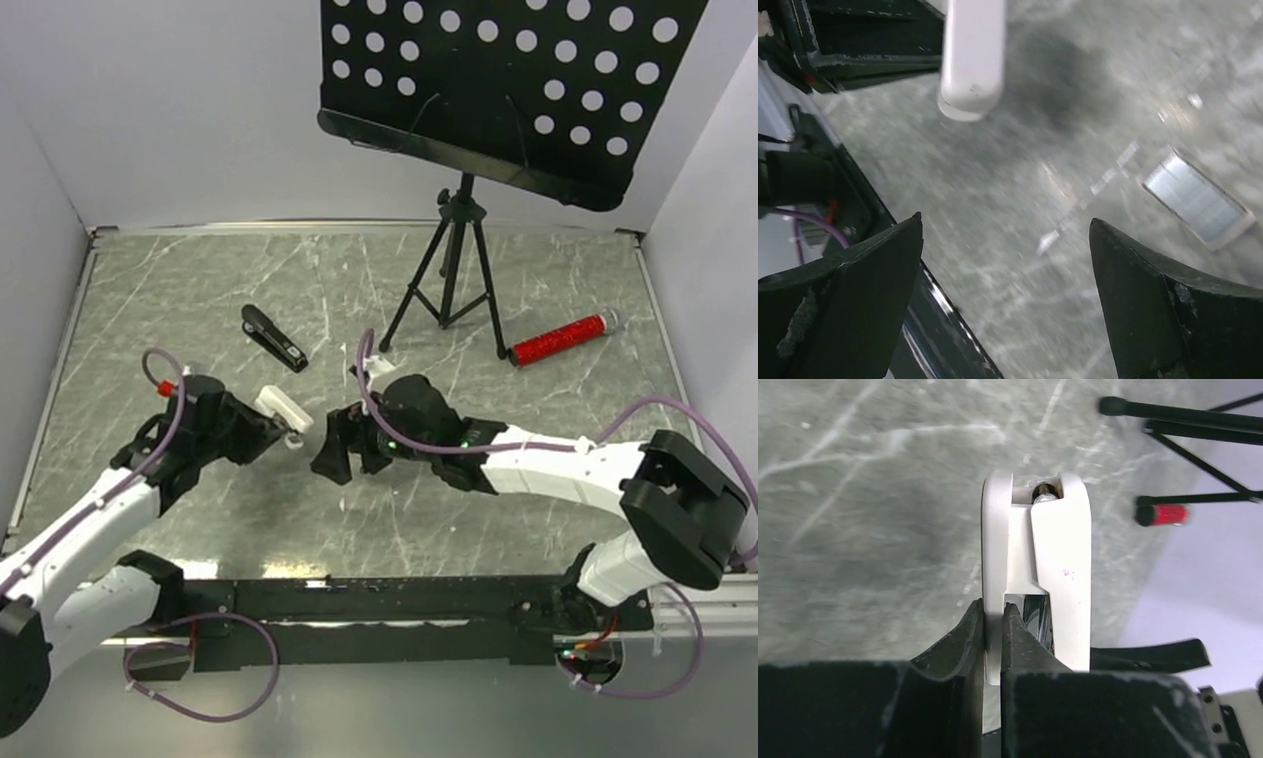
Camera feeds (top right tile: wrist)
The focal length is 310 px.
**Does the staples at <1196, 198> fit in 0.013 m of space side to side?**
No

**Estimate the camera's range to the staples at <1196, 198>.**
0.191 m

